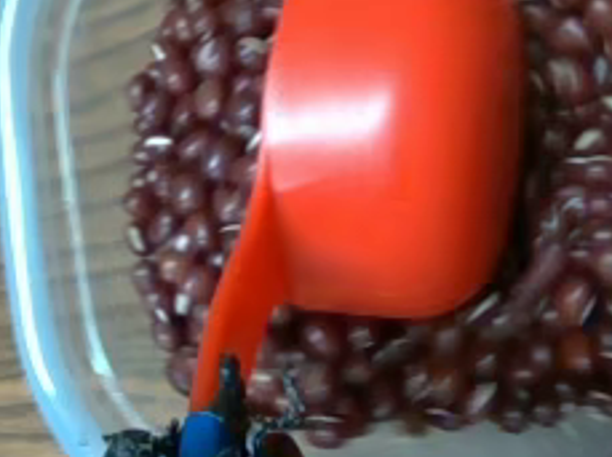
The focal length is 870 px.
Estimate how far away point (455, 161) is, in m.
0.119
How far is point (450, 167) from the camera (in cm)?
11.8
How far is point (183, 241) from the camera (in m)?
0.149
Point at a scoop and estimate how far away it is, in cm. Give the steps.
Pixel: (375, 231)
Opposite edges: (259, 160), (508, 220)
Span in pixels = sqrt((508 - 259)^2 + (220 - 160)^2) = 256 px
Physical span: about 3.8 cm
Depth = focal length * physical span / span in pixels = 870 * 3.8 / 256 = 12.9 cm
